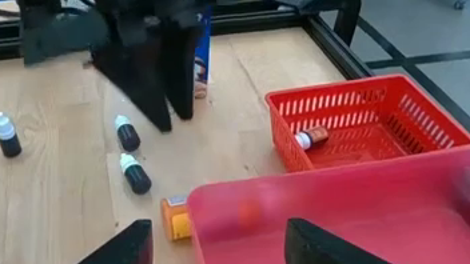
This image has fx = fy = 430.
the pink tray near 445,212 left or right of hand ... Right.
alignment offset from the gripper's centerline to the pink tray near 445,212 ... 0.22 m to the right; 0.12 m down.
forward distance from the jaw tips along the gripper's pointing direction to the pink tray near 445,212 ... 0.24 m.
